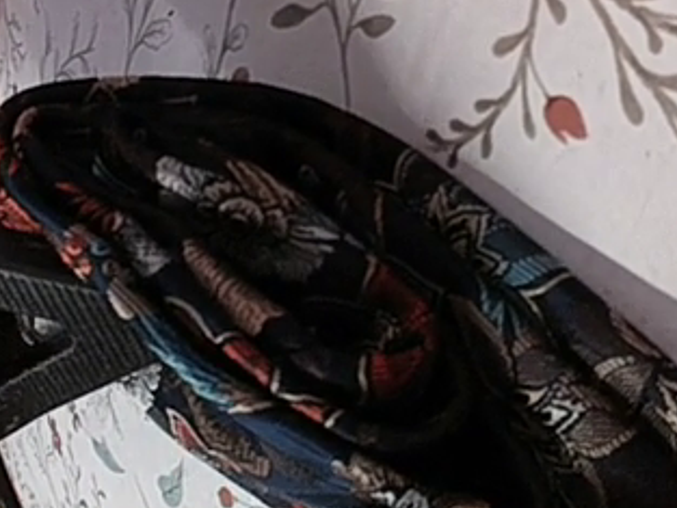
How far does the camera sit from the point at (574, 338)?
8.1 cm

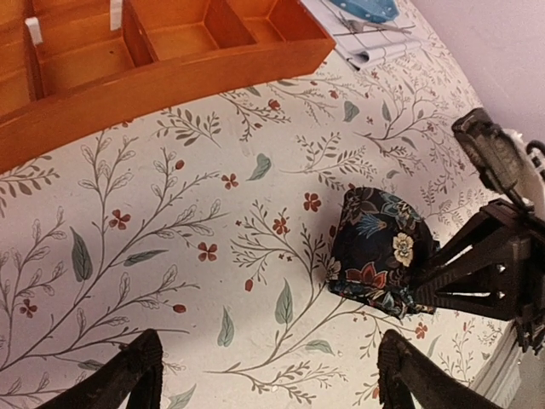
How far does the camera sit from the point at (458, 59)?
54.9 cm

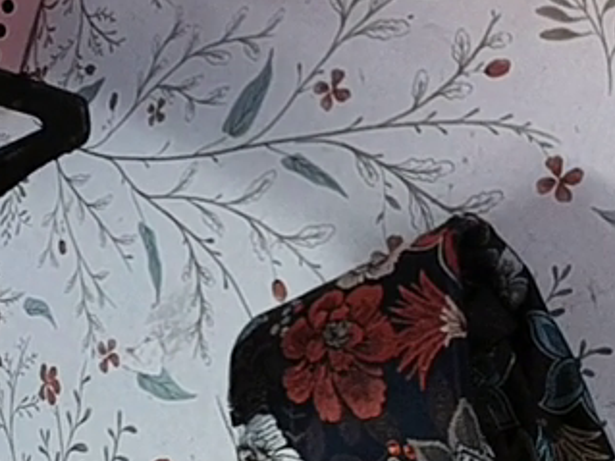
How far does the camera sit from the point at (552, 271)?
16.6 cm

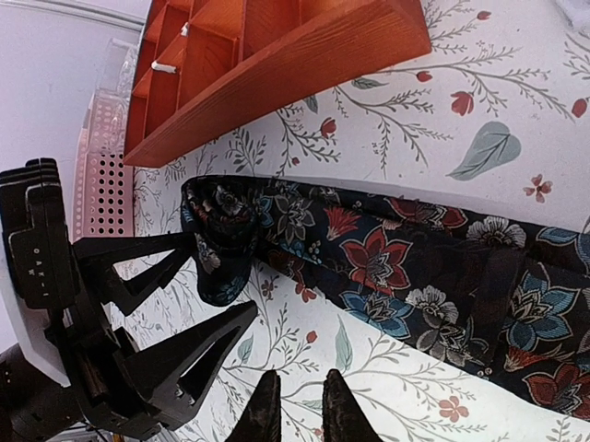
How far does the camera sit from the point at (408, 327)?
12.4 cm

